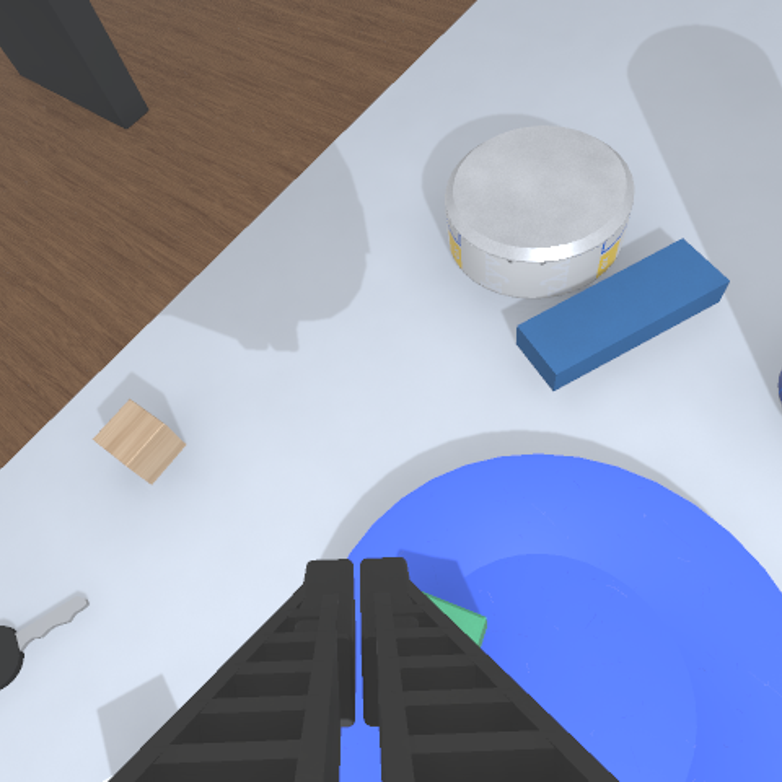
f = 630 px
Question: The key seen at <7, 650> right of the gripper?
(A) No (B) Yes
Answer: A

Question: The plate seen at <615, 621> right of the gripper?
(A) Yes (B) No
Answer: A

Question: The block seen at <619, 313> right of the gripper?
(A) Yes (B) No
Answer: A

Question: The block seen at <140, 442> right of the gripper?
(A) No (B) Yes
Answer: A

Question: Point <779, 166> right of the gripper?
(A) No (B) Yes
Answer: B

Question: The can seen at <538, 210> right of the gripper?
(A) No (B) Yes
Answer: B

